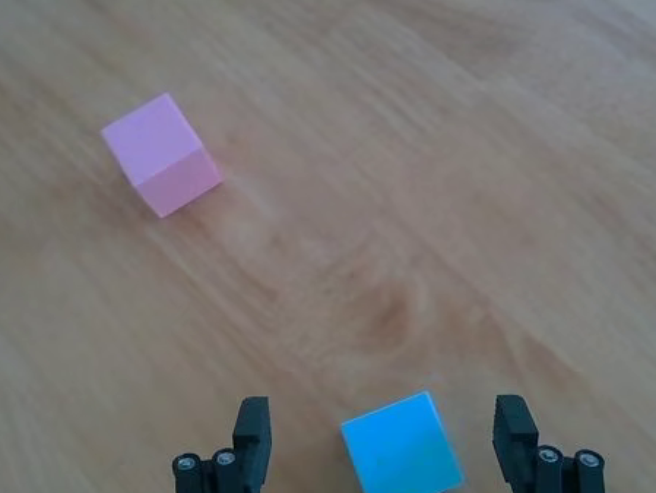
How far should the jaws open to grab the pink block at pixel (164, 158)?
A. 0.051 m B. 0.018 m C. 0.010 m D. 0.030 m
D

